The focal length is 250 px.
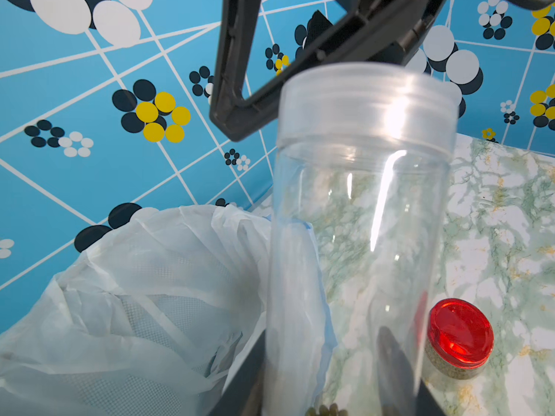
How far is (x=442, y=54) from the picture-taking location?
560mm

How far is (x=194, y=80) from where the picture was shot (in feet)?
1.66

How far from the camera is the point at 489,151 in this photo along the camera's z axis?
1.689 feet

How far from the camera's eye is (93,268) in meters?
0.30

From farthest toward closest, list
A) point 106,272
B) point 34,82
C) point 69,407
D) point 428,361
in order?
point 34,82 > point 428,361 > point 106,272 > point 69,407

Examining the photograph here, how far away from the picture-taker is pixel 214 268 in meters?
0.35

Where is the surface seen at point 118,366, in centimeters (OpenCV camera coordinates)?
(-16.5, 15.9, 30.9)

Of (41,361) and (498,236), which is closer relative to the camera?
(41,361)

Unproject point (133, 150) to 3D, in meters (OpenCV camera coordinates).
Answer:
(-0.248, -0.097, 0.495)

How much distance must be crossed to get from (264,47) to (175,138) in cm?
27.0

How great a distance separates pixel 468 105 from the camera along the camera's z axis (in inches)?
22.86

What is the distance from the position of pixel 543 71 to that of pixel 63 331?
0.85m

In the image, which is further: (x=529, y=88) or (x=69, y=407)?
(x=529, y=88)

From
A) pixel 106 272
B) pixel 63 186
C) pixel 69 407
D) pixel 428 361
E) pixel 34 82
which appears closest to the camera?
pixel 69 407

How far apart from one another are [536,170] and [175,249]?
694 millimetres

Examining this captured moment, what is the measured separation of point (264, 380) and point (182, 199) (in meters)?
0.56

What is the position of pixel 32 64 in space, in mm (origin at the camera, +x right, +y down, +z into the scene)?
(-313, -177, 385)

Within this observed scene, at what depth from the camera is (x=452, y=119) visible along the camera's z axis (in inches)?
2.21

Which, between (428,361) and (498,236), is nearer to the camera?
(428,361)

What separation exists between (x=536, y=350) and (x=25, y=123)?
2.508 feet

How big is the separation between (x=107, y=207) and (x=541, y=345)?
722mm

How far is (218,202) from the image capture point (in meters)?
0.65

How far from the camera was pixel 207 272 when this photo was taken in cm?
35.6
